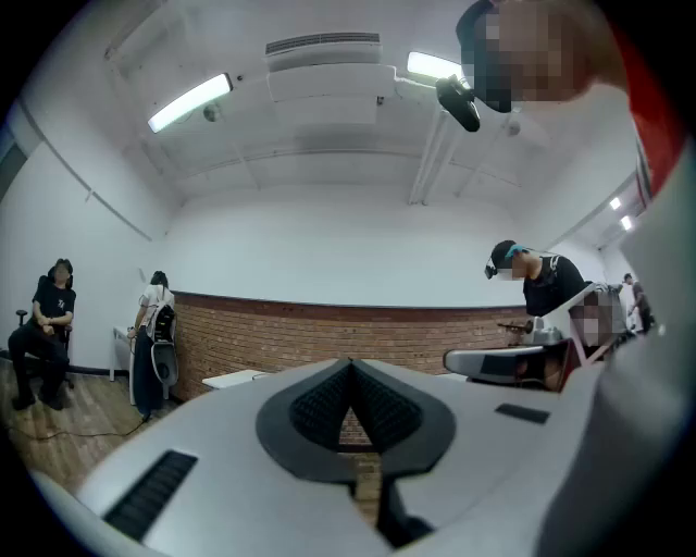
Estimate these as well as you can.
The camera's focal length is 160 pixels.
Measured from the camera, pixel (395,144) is 1.69 m away.
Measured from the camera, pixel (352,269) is 1.72 m away.
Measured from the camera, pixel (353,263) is 1.75 m away.
